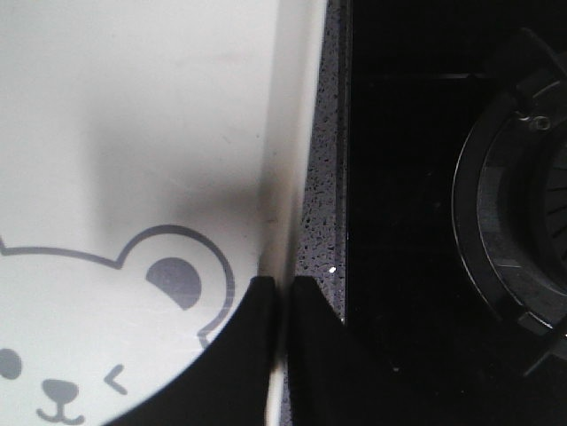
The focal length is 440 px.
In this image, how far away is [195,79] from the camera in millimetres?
158

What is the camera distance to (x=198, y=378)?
0.233 feet

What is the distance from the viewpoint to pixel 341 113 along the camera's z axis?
0.273m

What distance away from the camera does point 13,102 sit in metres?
0.158

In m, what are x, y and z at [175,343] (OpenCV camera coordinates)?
(-0.039, 0.053, 0.160)

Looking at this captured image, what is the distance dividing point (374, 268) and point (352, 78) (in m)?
0.115

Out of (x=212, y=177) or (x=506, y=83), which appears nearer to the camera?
(x=212, y=177)

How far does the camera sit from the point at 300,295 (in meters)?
0.103

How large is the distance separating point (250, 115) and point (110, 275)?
3.05 inches

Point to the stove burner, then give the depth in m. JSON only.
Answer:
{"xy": [518, 231], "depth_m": 0.235}

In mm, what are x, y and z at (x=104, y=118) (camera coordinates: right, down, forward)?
(-64, -28, 160)

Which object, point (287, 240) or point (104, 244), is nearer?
point (287, 240)

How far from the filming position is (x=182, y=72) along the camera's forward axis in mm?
158

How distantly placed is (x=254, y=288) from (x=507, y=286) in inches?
7.36

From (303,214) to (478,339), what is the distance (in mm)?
119

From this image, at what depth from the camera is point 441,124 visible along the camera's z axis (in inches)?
10.23

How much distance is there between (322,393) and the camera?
0.067 metres

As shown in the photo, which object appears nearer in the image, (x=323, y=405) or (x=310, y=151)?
(x=323, y=405)
